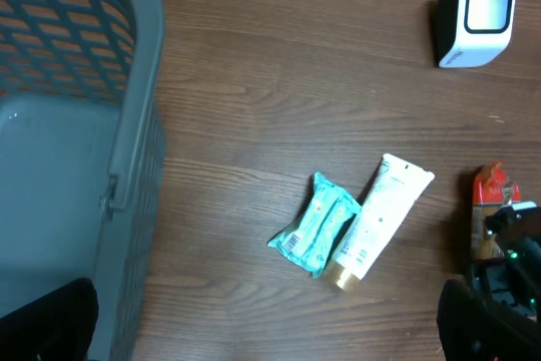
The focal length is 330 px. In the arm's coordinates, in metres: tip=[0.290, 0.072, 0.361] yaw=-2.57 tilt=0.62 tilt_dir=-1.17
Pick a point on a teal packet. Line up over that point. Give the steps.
Teal packet: at (303, 242)
Going straight down, the gripper lands at: (231, 244)
Gap right in the picture ≈ 0.096 m
Gap up in the picture ≈ 0.004 m
Picture right, in the arm's axes = (cos(yaw), sin(yaw)) = (cos(-2.57), sin(-2.57)) = (-0.841, -0.541)
Picture up, in the arm's axes = (-sin(yaw), cos(yaw)) = (0.541, -0.841)
Move = gap right · picture right + gap up · picture up = 0.096 · (-0.841, -0.541) + 0.004 · (0.541, -0.841) = (-0.079, -0.055) m
New position = tip + move = (0.290, 0.072) + (-0.079, -0.055) = (0.211, 0.017) m
Distance to move = √((-0.079)² + (-0.055)²) = 0.096 m
Lined up before moving (within 0.02 m)? 0.096 ≥ 0.02, so no
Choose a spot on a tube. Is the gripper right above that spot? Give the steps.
Tube: at (403, 179)
Going straight down, the gripper lands at: (231, 244)
Gap right in the picture ≈ 0.241 m
Gap up in the picture ≈ 0.091 m
Picture right, in the arm's axes = (cos(yaw), sin(yaw)) = (cos(-2.57), sin(-2.57)) = (-0.841, -0.541)
Picture up, in the arm's axes = (-sin(yaw), cos(yaw)) = (0.541, -0.841)
Move = gap right · picture right + gap up · picture up = 0.241 · (-0.841, -0.541) + 0.091 · (0.541, -0.841) = (-0.153, -0.207) m
New position = tip + move = (0.290, 0.072) + (-0.153, -0.207) = (0.137, -0.135) m
Distance to move = √((-0.153)² + (-0.207)²) = 0.257 m
Lined up (within 0.02 m)? 0.257 ≥ 0.02, so no
